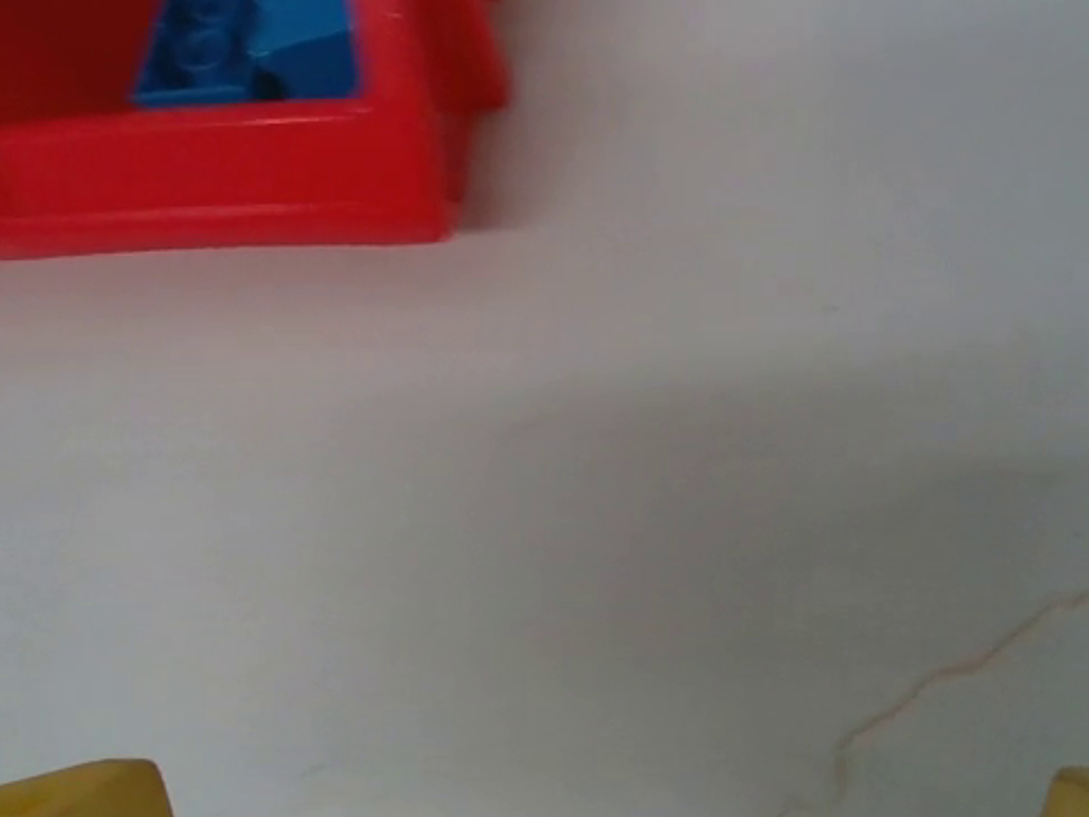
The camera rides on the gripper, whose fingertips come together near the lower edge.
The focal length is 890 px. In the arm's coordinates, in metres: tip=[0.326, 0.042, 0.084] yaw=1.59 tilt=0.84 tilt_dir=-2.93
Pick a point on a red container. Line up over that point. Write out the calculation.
Red container: pixel (16, 147)
Going straight down, the gripper lands at: (685, 814)
Offset right in the picture ≈ -0.133 m
Offset up in the picture ≈ 0.134 m
Picture right, in the arm's axes = (cos(yaw), sin(yaw)) = (cos(1.59), sin(1.59)) = (-0.019, 1.000)
Picture up, in the arm's axes = (-sin(yaw), cos(yaw)) = (-1.000, -0.019)
Move = offset right × picture right + offset up × picture up = -0.133 × (-0.019, 1.000) + 0.134 × (-1.000, -0.019) = (-0.131, -0.136) m
Target = tip + move = (0.326, 0.042) + (-0.131, -0.136) = (0.195, -0.094) m
Distance to move = √((-0.131)² + (-0.136)²) = 0.189 m
Already lined up (within 0.02 m)? 0.189 ≥ 0.02, so no
